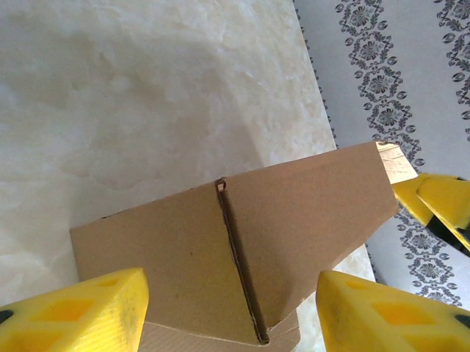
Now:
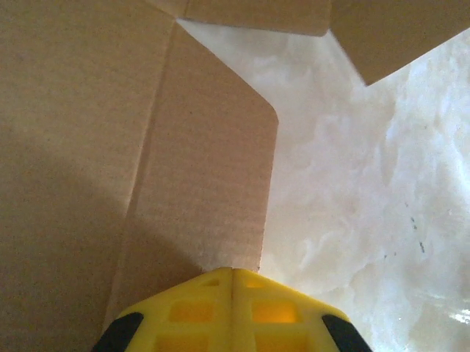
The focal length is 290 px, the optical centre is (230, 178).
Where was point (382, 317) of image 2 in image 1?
out of view
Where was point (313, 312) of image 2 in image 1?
on the gripper
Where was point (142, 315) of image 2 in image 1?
on the gripper
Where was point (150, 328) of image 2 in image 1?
on the gripper
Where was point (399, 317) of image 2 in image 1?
out of view
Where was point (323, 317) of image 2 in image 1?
on the gripper
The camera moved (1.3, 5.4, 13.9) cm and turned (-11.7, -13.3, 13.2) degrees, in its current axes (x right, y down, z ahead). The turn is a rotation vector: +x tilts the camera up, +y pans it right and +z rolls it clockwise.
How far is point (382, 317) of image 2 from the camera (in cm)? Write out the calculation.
In image 1: out of view, so can't triangulate
Depth by eye ~ 13.5 cm
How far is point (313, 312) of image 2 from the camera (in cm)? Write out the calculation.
In image 1: it moves with the camera, so can't triangulate
Depth by eye ~ 6.5 cm
